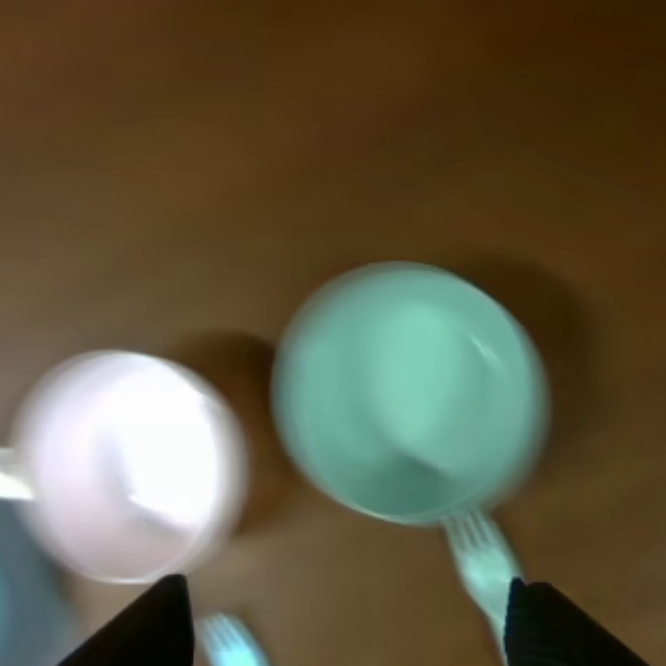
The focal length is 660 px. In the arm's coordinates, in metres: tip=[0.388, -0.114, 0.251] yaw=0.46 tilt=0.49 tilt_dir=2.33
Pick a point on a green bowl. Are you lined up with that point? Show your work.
Green bowl: at (410, 404)
Going straight down, the gripper lands at: (446, 448)
Error right in the picture ≈ -0.019 m
Error up in the picture ≈ 0.024 m
Picture right, in the arm's axes = (cos(yaw), sin(yaw)) = (cos(0.46), sin(0.46)) = (0.896, 0.444)
Picture up, in the arm's axes = (-sin(yaw), cos(yaw)) = (-0.444, 0.896)
Move = error right × picture right + error up × picture up = -0.019 × (0.896, 0.444) + 0.024 × (-0.444, 0.896) = (-0.028, 0.013) m
New position = tip + move = (0.388, -0.114) + (-0.028, 0.013) = (0.360, -0.101) m
Distance to move = √((-0.028)² + 0.013²) = 0.031 m
Lined up (within 0.02 m)? 0.031 ≥ 0.02, so no
